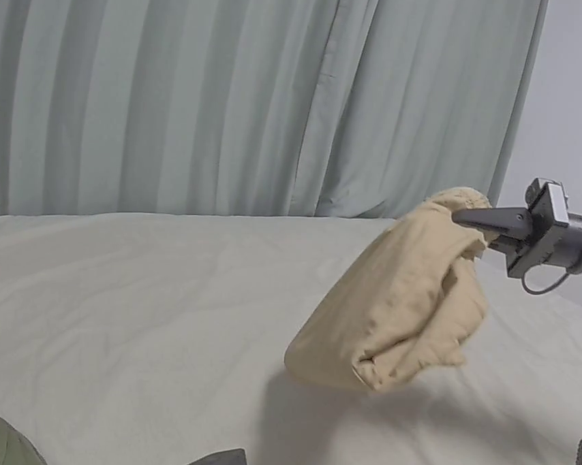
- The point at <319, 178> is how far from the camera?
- 1.448 m
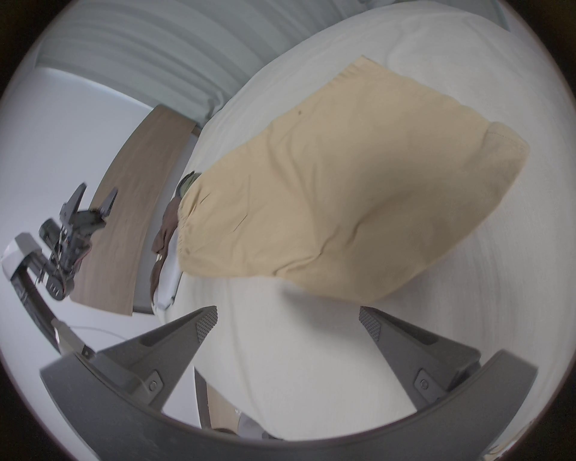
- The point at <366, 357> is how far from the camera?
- 0.088 m
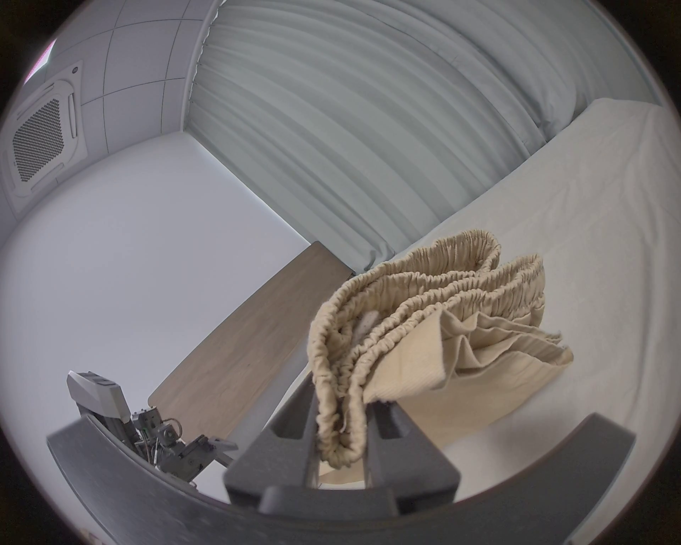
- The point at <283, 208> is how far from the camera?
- 1.378 m
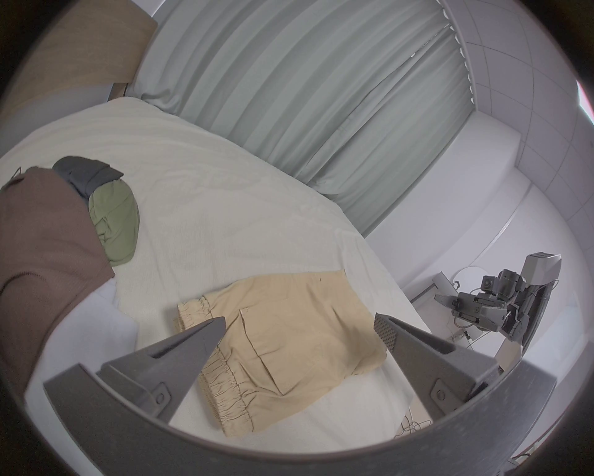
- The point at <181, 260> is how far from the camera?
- 0.226 m
